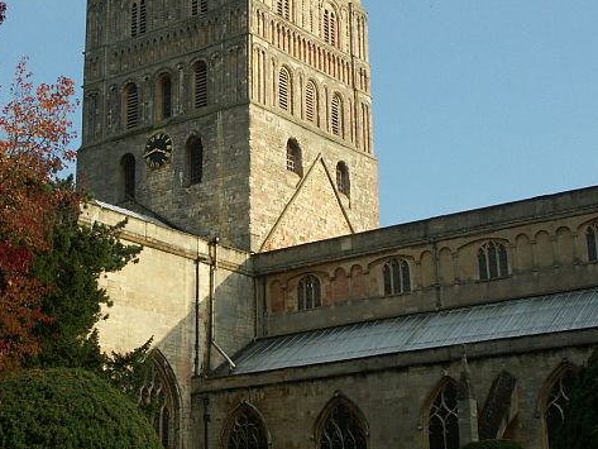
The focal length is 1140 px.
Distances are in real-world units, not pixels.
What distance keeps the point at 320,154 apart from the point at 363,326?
1039cm

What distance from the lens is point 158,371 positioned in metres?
34.9

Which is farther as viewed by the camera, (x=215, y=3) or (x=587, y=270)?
(x=215, y=3)

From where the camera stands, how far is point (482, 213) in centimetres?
3562

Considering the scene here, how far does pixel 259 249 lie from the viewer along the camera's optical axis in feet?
134

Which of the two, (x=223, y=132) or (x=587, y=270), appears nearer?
(x=587, y=270)

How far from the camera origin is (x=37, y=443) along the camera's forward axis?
12319 millimetres

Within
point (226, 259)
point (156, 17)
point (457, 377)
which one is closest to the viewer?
point (457, 377)

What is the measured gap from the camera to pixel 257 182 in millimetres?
41633

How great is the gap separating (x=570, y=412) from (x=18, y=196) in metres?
11.0

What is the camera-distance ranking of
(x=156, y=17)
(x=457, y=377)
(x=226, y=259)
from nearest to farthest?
(x=457, y=377), (x=226, y=259), (x=156, y=17)

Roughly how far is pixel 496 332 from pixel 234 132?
1441 centimetres

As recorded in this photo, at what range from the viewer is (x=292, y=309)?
39.1 meters

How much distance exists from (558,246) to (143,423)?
22.9 m

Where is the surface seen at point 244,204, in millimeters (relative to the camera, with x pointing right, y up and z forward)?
(-1973, 735, 41215)

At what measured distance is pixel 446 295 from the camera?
35.8 metres

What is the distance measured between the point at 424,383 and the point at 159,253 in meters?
9.75

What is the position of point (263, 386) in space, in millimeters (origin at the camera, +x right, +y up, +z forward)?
(-1053, -4788, 33887)

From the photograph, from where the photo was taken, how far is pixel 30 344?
710 inches

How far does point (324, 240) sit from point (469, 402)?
448 inches

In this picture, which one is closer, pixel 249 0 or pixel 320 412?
pixel 320 412

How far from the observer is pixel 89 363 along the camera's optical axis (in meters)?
21.1

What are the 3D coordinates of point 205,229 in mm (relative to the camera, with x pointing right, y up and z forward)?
(-3451, -185, 41899)
